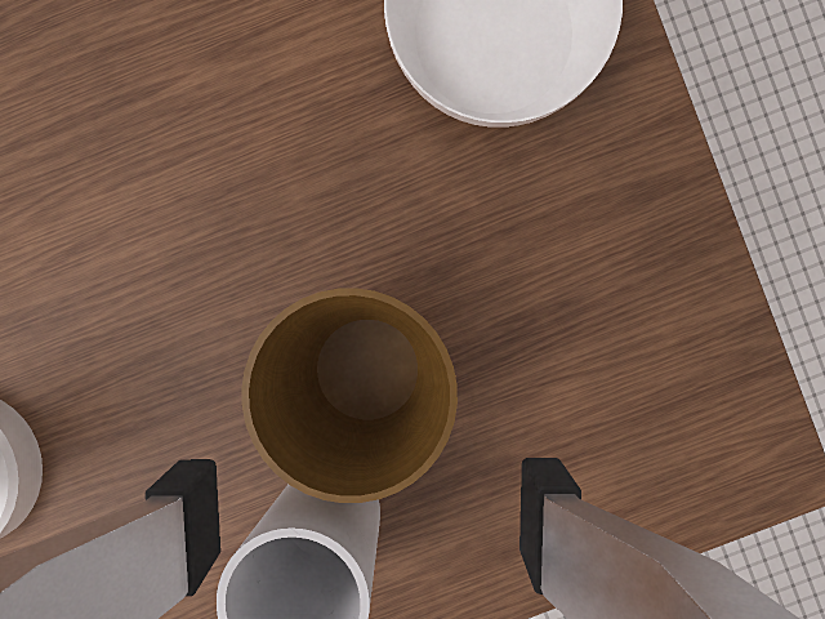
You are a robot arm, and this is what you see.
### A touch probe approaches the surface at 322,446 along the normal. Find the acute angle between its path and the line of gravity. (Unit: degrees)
around 80 deg

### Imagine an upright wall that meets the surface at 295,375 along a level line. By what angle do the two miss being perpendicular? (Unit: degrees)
around 80 deg

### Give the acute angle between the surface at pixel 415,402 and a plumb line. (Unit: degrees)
around 11 deg

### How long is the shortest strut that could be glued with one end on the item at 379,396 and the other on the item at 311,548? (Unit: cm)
around 1.0 centimetres

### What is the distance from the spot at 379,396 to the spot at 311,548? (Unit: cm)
around 9.5 centimetres

